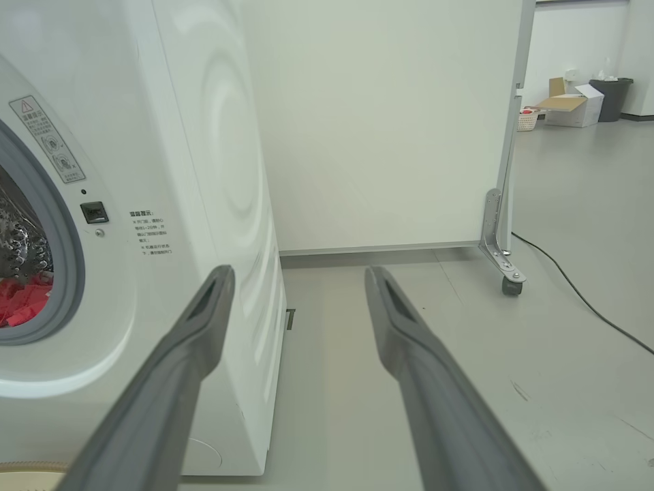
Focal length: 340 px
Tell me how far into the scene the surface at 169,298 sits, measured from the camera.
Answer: 13.0 inches
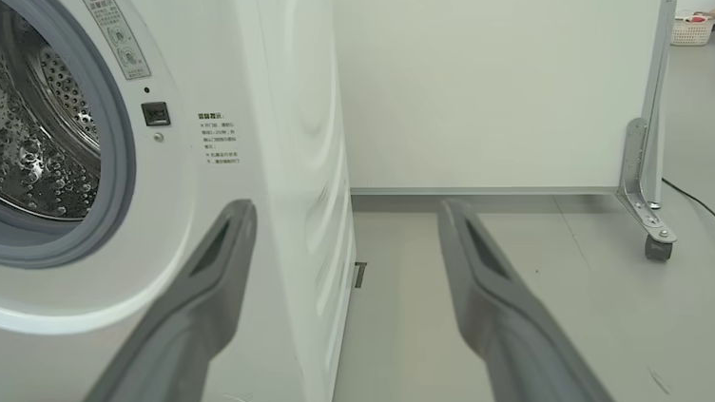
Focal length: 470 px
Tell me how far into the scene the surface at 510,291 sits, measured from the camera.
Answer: 3.4 inches
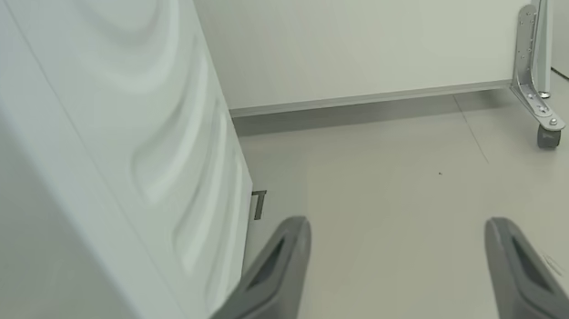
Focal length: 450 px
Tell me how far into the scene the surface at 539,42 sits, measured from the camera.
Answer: 36.2 inches
